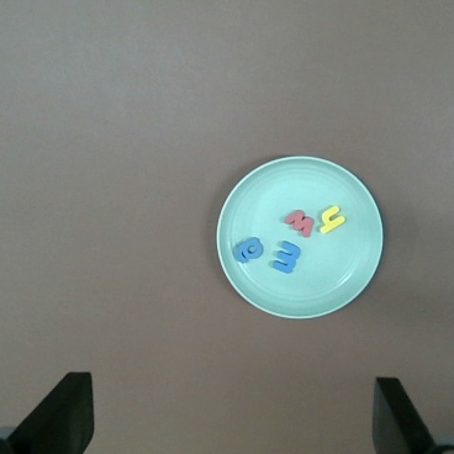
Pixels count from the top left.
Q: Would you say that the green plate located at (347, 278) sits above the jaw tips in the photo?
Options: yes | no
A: yes
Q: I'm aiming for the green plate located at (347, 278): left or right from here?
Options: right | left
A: right
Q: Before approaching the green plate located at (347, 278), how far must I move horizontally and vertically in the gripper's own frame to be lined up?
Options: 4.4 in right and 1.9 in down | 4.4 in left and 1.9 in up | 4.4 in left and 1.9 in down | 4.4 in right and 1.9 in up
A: 4.4 in right and 1.9 in down
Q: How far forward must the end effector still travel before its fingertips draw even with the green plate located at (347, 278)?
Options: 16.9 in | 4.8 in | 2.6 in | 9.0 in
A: 16.9 in
